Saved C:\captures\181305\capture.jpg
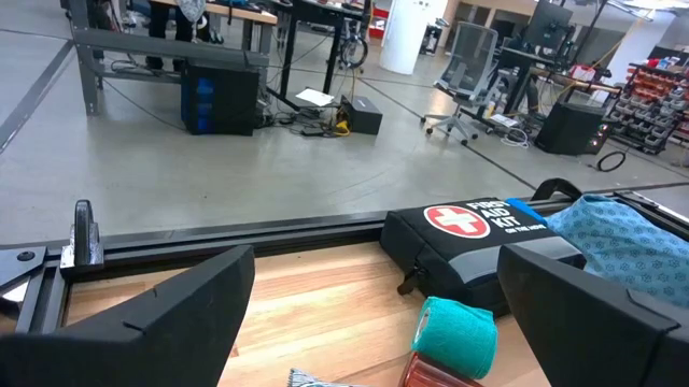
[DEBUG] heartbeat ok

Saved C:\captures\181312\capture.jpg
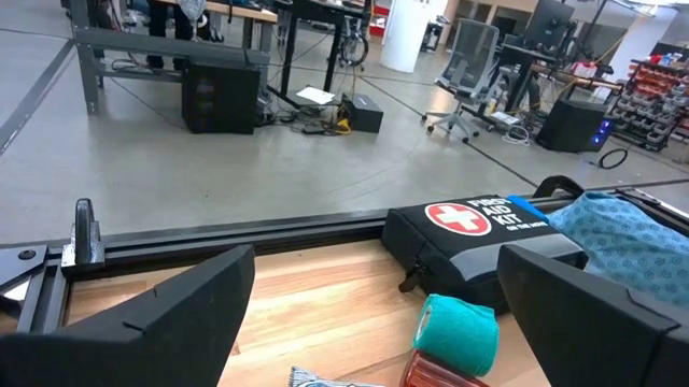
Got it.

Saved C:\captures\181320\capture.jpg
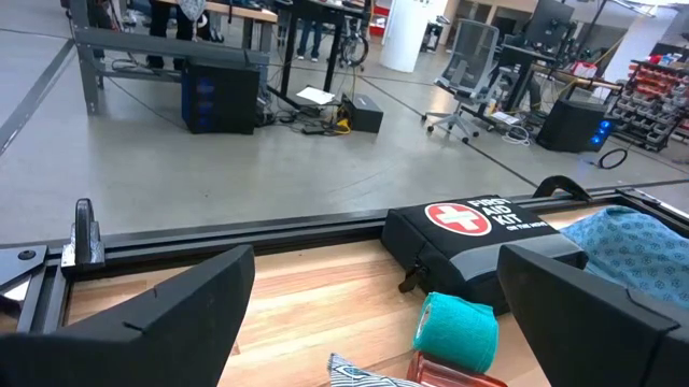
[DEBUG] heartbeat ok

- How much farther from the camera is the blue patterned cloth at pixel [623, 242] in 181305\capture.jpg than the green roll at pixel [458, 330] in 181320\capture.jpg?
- 16.5 cm
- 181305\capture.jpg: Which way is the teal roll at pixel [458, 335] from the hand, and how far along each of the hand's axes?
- right by 6.9 cm, then down by 12.5 cm, then forward by 10.6 cm
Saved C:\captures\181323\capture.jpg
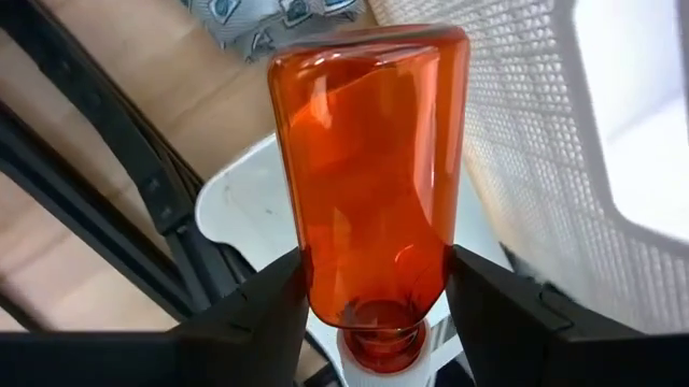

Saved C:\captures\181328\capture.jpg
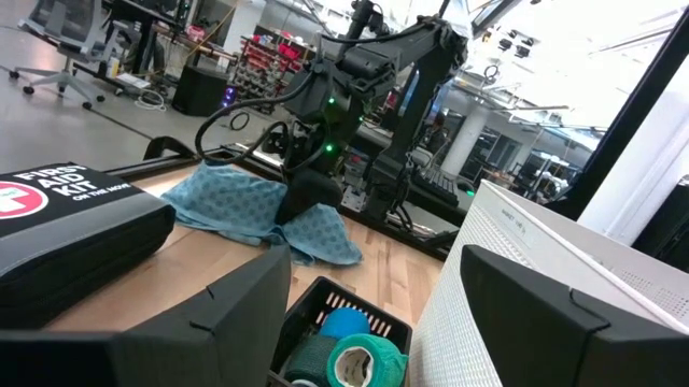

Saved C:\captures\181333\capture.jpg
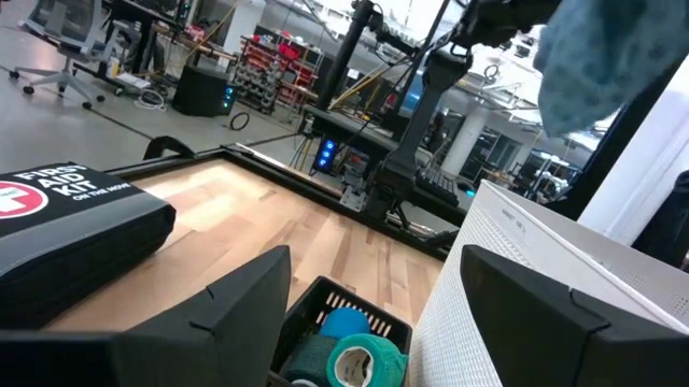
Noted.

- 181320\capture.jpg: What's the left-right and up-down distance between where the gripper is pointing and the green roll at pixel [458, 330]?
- right by 7.0 cm, then down by 12.2 cm
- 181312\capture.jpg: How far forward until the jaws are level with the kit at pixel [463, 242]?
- 18.6 cm
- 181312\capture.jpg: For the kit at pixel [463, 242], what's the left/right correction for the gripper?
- right by 9.4 cm
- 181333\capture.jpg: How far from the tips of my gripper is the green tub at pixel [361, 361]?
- 19.0 cm
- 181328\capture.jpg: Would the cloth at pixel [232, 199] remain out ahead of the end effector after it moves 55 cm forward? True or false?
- false
